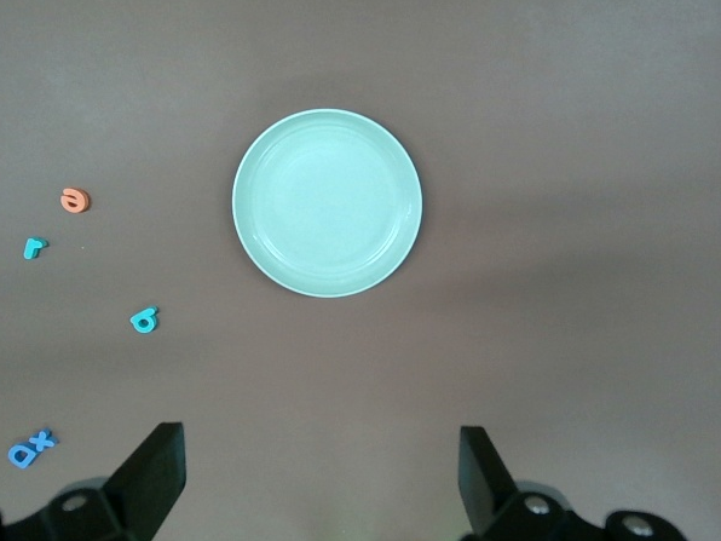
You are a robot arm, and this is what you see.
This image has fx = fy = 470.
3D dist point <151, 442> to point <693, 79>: 24 inches
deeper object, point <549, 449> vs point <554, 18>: point <549, 449>
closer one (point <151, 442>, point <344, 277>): point <151, 442>
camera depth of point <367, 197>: 20 inches
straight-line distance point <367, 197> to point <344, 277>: 4 inches
